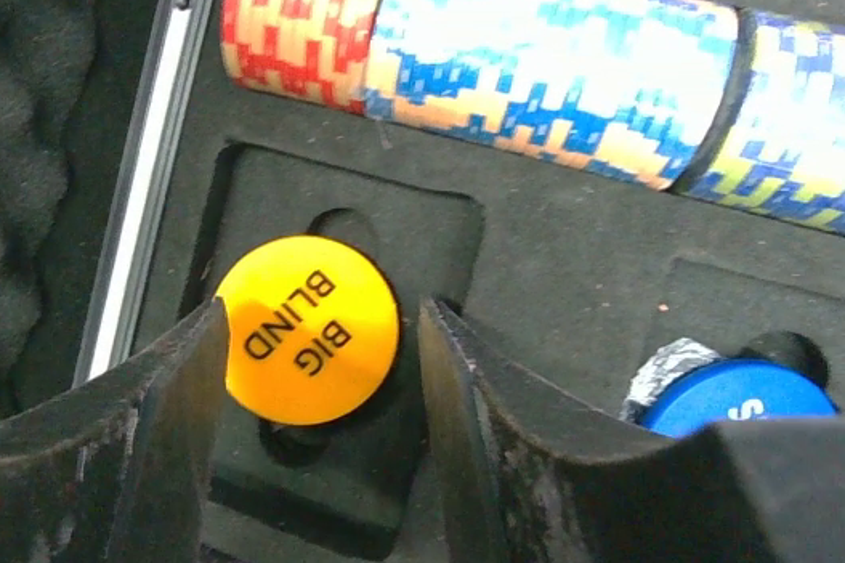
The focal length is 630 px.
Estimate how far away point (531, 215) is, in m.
0.142
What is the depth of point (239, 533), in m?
0.161
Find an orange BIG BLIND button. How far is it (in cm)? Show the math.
Location: (310, 305)
Edges: (300, 237), (320, 422)
Span in the image = sqrt((320 - 300)^2 + (422 - 237)^2) = 186 px
Physical span: about 4.5 cm
Depth = focal length * physical span / span in the image = 630 * 4.5 / 186 = 15.2 cm
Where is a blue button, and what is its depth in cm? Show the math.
Location: (738, 390)
Edges: (655, 404), (812, 382)
Span in the image = sqrt((812 - 655)^2 + (404 - 382)^2) = 159 px
Physical span: about 3.5 cm
Depth = focal length * physical span / span in the image = 630 * 3.5 / 159 = 13.9 cm
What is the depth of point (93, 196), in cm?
16.0
